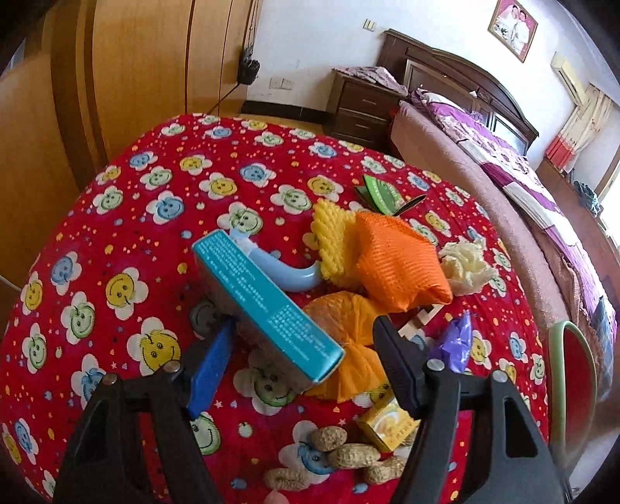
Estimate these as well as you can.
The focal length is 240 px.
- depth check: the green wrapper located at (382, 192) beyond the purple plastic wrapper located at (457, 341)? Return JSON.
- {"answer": true}
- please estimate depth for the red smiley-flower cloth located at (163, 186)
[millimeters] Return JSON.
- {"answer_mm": 201}
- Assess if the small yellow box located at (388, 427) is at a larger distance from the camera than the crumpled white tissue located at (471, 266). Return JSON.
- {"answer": false}
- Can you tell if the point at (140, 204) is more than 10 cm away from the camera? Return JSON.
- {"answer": true}
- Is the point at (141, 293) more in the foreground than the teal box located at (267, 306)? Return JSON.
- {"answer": false}
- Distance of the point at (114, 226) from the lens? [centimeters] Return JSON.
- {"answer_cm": 16}
